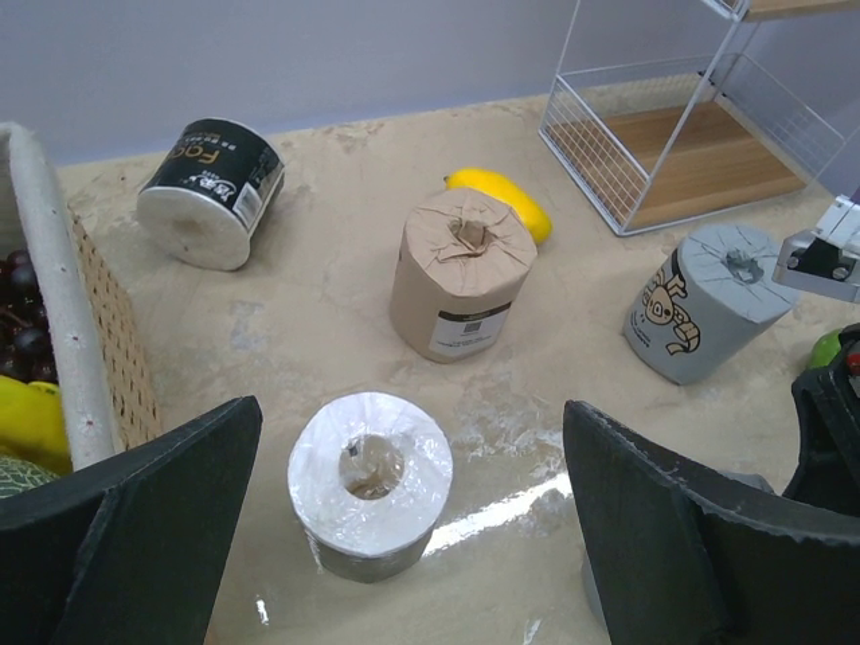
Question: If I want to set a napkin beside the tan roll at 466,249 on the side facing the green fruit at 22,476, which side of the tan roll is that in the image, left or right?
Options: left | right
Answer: left

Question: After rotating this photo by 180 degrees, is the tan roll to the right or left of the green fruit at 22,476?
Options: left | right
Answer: left

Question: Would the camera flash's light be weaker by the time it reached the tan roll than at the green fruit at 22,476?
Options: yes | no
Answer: yes

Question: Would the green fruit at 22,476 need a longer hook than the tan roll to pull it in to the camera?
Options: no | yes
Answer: no

